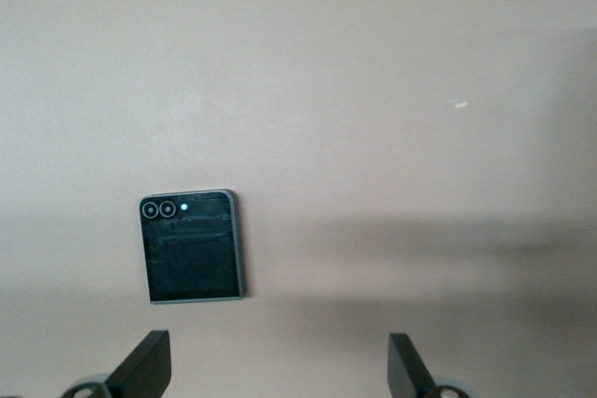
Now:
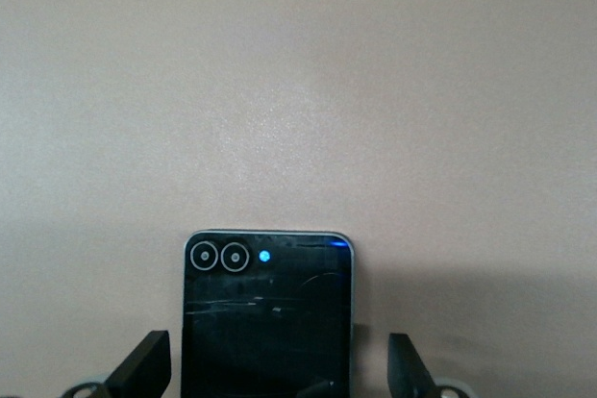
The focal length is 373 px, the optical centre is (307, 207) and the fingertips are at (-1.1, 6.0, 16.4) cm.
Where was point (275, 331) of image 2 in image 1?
[195, 247]
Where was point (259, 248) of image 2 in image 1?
[180, 202]
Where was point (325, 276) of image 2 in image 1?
[218, 214]
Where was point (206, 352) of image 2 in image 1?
[159, 263]
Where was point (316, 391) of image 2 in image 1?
[222, 279]
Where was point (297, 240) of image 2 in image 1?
[201, 196]
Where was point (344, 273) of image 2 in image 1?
[227, 212]
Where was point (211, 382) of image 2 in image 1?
[164, 280]
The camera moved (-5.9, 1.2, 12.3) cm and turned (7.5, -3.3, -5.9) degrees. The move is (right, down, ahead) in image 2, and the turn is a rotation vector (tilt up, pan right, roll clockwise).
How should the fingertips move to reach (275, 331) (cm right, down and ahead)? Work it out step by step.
In image 1: (195, 247)
Lens distortion: small
Corrected for the turn = (195, 247) rotated by (-7.5, 3.3, 5.9) degrees = (210, 285)
Shift in x = 210 - 275 = -65 px
Pixels from centre = 210 - 307 = -97 px
Depth = (focal length · move right - pixels from centre · move ahead) / shift = (373 · (-5.9) - (-97) · 12.3) / (-65) = (-2200.7 - (-1193.1)) / (-65) = -1007.6 / (-65) = 15.5 cm
Right of the camera = (x - centre x) · depth / focal length = (275 - 307) · 15.5 / 373 = -1.3 cm
Down from the camera = (y - centre y) · depth / focal length = (331 - 207) · 15.5 / 373 = 5.2 cm
Offset = (right, down, depth) - fingertips = (-1.3, 5.2, 15.5) - (-1.1, 6.0, 16.4) = (-0.2, -0.8, -0.9) cm
If I closed now, would that point be between the fingertips? yes
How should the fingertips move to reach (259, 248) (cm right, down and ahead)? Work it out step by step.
In image 1: (180, 202)
Lens distortion: small
Corrected for the turn = (180, 202) rotated by (-7.5, 3.3, 5.9) degrees = (202, 239)
Shift in x = 202 - 259 = -57 px
Pixels from centre = 202 - 307 = -105 px
Depth = (focal length · move right - pixels from centre · move ahead) / shift = (373 · (-5.9) - (-105) · 12.3) / (-57) = (-2200.7 - (-1291.5)) / (-57) = -909.2 / (-57) = 16.0 cm
Right of the camera = (x - centre x) · depth / focal length = (259 - 307) · 16.0 / 373 = -2.1 cm
Down from the camera = (y - centre y) · depth / focal length = (248 - 207) · 16.0 / 373 = 1.8 cm
Offset = (right, down, depth) - fingertips = (-2.1, 1.8, 16.0) - (-1.1, 6.0, 16.4) = (-1.0, -4.2, -0.4) cm
If I closed now, would that point be between the fingertips? no
